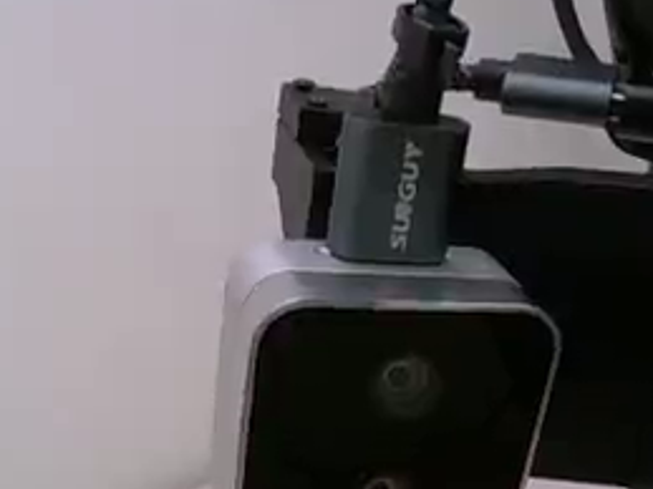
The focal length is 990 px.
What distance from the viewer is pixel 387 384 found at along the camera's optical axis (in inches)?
4.75

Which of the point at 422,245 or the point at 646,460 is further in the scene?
the point at 646,460

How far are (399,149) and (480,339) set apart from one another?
25mm

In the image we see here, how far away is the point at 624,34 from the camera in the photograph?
0.655ft

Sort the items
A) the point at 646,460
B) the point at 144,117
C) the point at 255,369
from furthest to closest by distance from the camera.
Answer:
the point at 144,117
the point at 646,460
the point at 255,369

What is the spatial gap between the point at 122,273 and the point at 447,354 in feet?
2.62

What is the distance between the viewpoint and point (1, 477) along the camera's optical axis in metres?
0.93

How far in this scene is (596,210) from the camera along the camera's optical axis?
0.14 m

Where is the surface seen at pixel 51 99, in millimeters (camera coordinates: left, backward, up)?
(224, -848, 116)

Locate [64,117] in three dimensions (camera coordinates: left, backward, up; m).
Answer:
(0.216, -0.853, 0.103)

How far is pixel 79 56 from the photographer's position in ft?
2.77

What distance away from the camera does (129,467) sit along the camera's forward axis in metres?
0.95

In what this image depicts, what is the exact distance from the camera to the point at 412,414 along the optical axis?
12.3 cm

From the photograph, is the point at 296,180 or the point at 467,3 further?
the point at 467,3

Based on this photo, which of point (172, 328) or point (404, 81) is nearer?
point (404, 81)

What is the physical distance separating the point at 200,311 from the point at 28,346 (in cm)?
15.5

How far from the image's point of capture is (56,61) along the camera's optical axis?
84.2cm

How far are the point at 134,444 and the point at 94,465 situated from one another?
0.04 meters

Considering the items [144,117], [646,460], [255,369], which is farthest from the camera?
[144,117]

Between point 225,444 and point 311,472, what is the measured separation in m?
0.01

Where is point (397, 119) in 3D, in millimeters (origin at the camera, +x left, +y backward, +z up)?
(-9, -121, 15)

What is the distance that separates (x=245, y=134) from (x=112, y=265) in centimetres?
16.6

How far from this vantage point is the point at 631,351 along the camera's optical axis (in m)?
0.14
